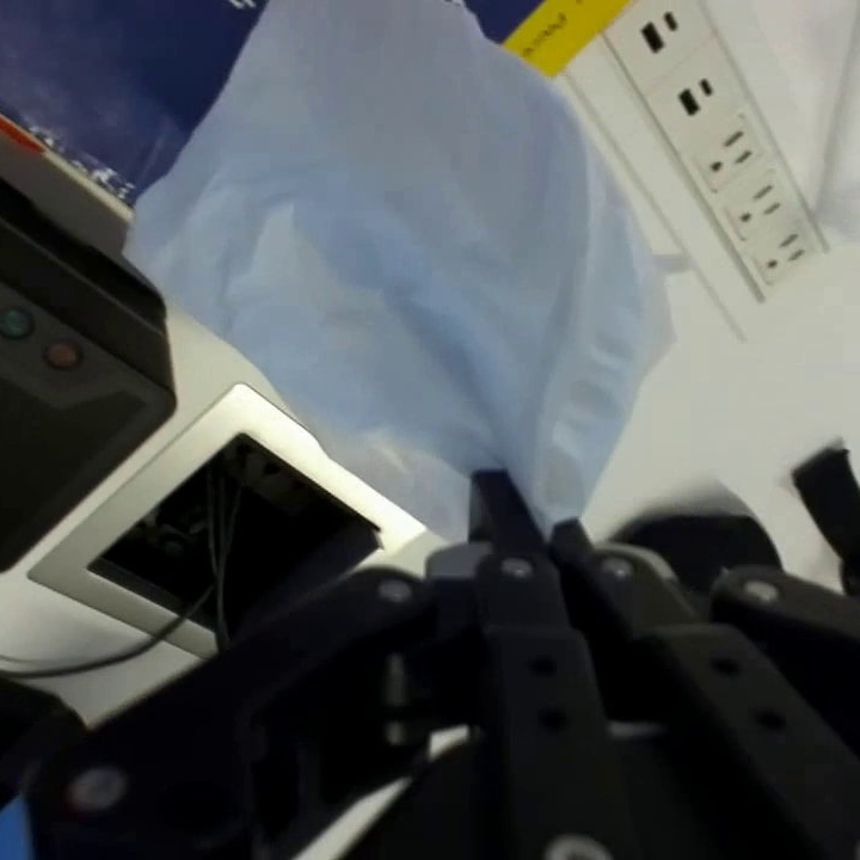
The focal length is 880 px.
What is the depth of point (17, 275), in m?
0.28
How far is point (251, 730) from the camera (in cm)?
9.4
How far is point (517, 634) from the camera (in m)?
0.10
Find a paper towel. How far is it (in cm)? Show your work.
Location: (406, 238)
Edge pixels: (295, 411), (563, 97)
Span in pixels = √((563 − 295)² + (411 − 97)²) = 413 px
Actual span ≈ 7.2 cm
Depth = focal length × actual span / span in pixels = 880 × 7.2 / 413 = 15.3 cm
